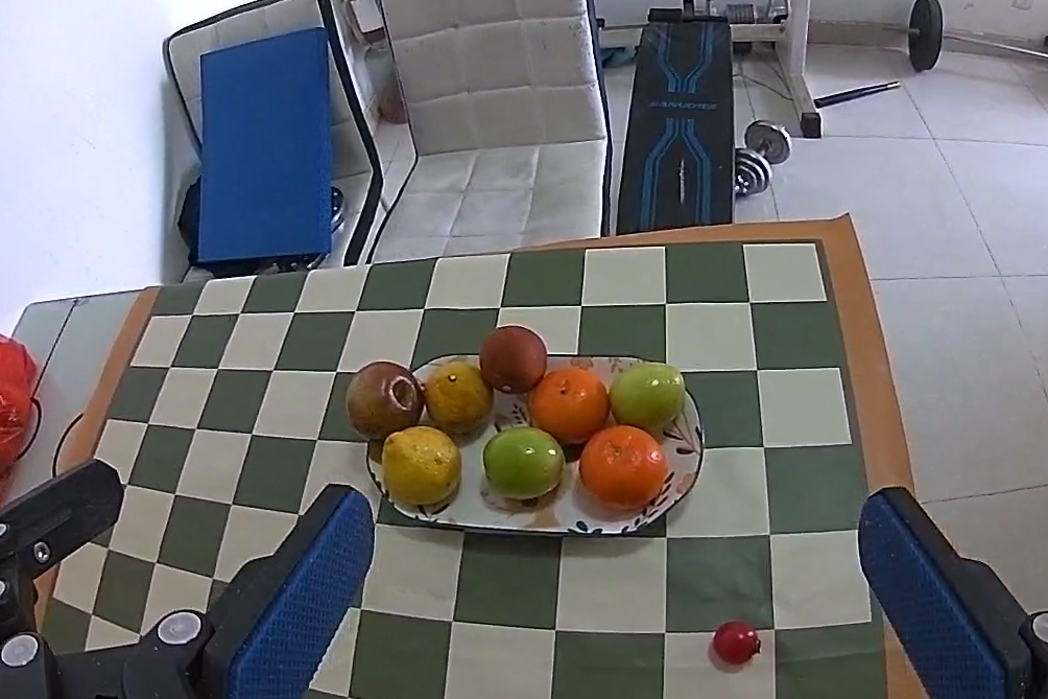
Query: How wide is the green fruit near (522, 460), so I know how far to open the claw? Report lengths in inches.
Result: 2.4
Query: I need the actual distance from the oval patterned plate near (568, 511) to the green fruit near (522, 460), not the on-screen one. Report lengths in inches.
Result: 2.2
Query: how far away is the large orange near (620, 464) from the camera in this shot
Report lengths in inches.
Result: 17.7
